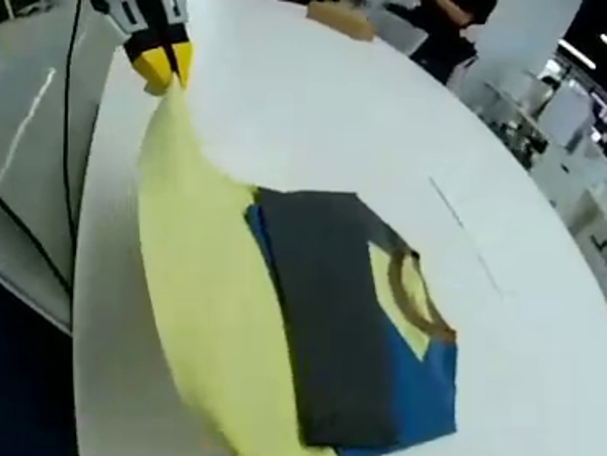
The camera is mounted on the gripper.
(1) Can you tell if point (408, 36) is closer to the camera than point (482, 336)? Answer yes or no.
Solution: no
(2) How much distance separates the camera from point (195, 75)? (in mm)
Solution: 630
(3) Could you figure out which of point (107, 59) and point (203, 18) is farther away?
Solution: point (203, 18)
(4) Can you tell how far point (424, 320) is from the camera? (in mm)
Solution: 375
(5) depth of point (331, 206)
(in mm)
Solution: 444
